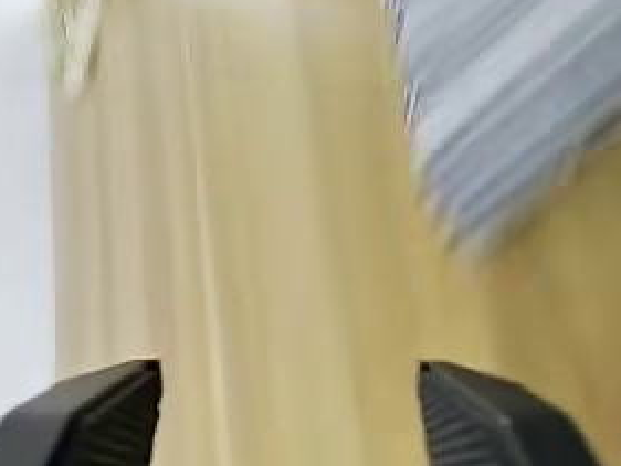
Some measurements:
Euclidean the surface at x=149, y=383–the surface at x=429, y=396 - 4.1 centimetres
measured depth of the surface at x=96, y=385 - 8.2 centimetres
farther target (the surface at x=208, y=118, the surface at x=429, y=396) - the surface at x=208, y=118
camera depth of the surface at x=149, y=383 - 9.4 centimetres
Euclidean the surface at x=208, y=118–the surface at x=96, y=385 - 29.3 centimetres
